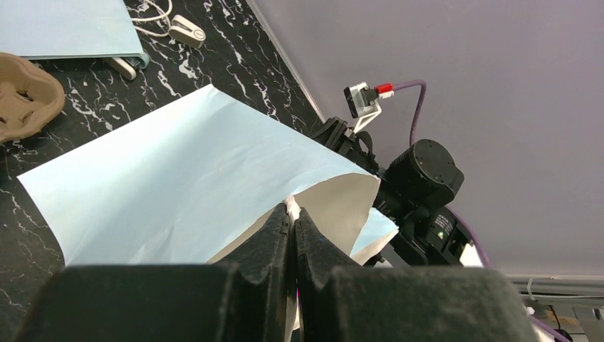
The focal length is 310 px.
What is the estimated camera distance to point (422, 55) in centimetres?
56.6

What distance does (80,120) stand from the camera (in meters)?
0.472

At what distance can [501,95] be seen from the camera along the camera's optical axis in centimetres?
51.3

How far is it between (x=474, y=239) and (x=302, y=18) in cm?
57.9

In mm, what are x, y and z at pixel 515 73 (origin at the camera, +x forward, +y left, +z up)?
(485, -349, 160)

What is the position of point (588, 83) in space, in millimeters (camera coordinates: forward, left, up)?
(435, -418, 130)

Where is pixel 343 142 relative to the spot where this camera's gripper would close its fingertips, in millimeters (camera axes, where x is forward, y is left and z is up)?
(217, -58, 55)

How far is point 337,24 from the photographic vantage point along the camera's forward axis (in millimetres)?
651

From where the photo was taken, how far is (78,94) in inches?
18.86

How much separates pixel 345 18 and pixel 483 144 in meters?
0.370

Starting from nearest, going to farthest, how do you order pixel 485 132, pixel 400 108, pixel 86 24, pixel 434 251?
pixel 434 251 → pixel 86 24 → pixel 485 132 → pixel 400 108

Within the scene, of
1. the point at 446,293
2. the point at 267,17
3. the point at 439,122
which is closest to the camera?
the point at 446,293

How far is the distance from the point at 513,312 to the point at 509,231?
739 millimetres

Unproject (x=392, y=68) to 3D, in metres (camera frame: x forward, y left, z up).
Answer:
(0.618, -0.193, 0.212)

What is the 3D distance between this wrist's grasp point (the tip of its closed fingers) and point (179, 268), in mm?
118

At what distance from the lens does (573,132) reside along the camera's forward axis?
1.558ft

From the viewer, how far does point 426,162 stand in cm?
32.6

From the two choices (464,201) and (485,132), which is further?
(464,201)

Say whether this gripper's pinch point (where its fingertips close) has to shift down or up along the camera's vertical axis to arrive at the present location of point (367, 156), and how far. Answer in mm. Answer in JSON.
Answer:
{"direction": "up", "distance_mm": 40}

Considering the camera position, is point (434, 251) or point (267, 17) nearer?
point (434, 251)

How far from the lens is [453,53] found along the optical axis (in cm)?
53.0

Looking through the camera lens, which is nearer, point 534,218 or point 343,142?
point 343,142

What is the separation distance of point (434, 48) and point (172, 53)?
485mm

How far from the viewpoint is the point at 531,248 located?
0.616 meters

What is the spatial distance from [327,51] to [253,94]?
20.0 centimetres

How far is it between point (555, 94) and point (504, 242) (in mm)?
328

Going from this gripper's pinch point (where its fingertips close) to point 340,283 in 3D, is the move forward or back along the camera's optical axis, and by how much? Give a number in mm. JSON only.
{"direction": "back", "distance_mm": 113}
